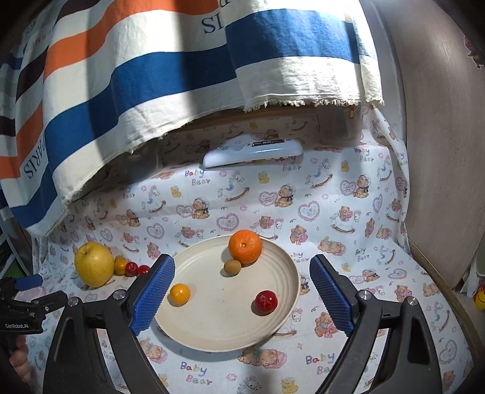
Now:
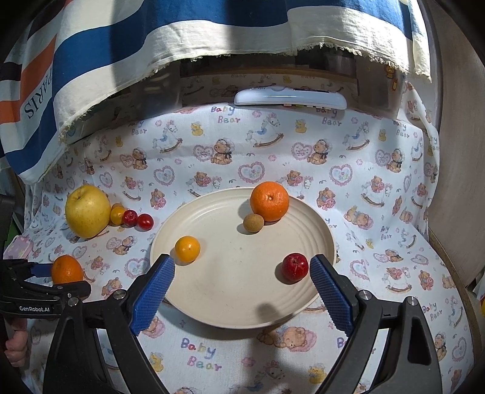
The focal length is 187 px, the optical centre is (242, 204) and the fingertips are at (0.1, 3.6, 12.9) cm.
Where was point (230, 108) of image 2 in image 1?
[200, 171]
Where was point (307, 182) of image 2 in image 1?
[278, 223]
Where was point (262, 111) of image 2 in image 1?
[227, 170]
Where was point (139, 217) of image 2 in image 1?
[139, 268]
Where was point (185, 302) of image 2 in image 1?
[181, 335]
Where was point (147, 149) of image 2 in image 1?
[138, 210]
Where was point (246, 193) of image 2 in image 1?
[226, 240]
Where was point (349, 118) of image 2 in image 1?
[308, 160]
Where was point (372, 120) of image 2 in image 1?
[332, 155]
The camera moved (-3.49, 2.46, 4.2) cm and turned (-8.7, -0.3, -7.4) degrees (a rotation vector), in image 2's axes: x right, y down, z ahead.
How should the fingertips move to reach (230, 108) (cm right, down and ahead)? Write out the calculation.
Match in image 1: (200, 171)
Lens distortion: too large to triangulate
Depth ≈ 20.8 cm
Right of the camera ≈ -1.5 cm
Down from the camera ≈ -11.8 cm
From the fingertips = (right, down, depth) - fingertips = (-1.5, -11.8, 20.8) - (0.1, 3.6, 12.9) = (-1.6, -15.4, 7.9) cm
Between the fingers? no
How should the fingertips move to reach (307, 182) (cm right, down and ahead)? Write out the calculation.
Match in image 1: (278, 223)
Lens distortion: too large to triangulate
Depth ≈ 25.6 cm
Right of the camera ≈ 9.3 cm
Down from the camera ≈ -3.1 cm
From the fingertips = (right, down, depth) - fingertips = (9.3, -3.1, 25.6) - (0.1, 3.6, 12.9) = (9.2, -6.7, 12.7) cm
Between the fingers? no
